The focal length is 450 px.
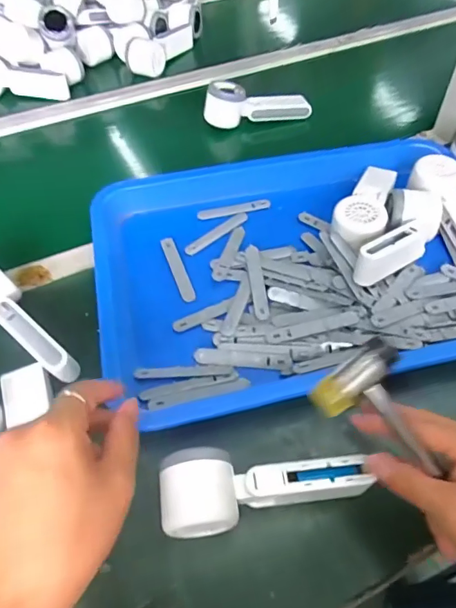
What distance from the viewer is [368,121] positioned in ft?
6.253

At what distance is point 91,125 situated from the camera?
1.003 meters

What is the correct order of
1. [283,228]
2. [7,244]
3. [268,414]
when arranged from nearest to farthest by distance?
[268,414]
[283,228]
[7,244]

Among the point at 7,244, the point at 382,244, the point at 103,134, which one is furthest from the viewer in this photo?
the point at 103,134

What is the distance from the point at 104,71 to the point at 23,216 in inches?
13.22

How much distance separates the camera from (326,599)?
1.075 ft

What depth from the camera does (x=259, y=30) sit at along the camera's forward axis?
3.875 ft

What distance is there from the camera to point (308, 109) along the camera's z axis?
72.7cm

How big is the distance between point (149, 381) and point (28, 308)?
165 millimetres

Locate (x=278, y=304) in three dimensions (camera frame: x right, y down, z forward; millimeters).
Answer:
(54, 1, 476)

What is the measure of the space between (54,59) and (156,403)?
2.314 feet

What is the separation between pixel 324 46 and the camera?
92.6 cm

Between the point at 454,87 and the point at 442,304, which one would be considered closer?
the point at 442,304

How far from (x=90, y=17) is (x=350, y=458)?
2.978 ft

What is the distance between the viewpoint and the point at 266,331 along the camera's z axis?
0.453 meters

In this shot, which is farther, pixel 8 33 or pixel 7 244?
pixel 7 244

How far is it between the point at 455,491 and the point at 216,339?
9.85 inches

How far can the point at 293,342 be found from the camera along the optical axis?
1.459ft

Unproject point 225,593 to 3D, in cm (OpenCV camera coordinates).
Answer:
(-0.2, 21.6, 33.3)

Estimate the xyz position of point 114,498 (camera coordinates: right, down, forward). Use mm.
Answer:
(-62, 107, 245)

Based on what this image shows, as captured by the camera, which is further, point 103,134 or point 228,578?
point 103,134

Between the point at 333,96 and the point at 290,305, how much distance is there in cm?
167.8

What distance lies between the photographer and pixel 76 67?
81.0 centimetres
